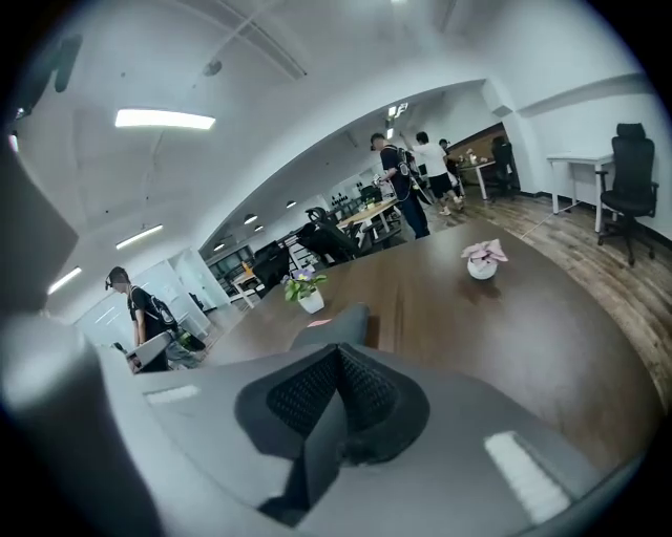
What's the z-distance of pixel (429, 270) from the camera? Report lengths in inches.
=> 16.0 inches
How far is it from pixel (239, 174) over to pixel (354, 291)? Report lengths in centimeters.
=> 353.8 centimeters
